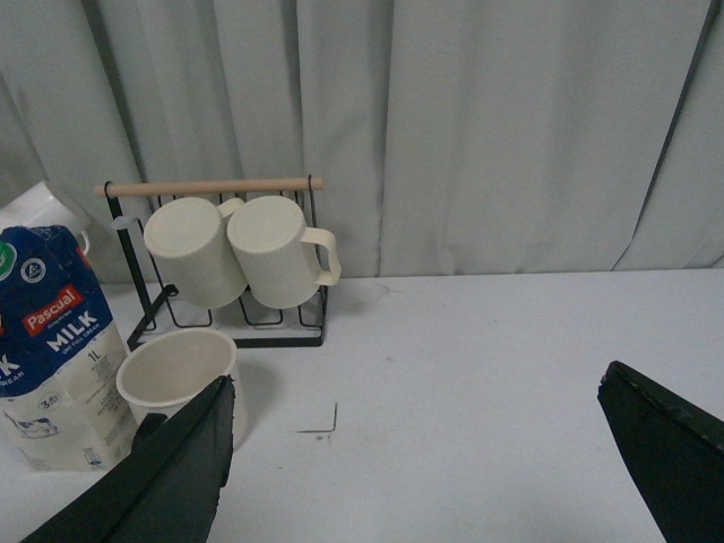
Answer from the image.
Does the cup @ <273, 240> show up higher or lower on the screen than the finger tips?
higher

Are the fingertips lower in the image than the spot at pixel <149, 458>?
no

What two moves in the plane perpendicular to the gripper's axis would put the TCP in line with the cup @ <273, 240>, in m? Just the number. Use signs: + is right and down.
-0.09, 0.11

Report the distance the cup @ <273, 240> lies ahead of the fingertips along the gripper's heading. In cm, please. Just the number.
30

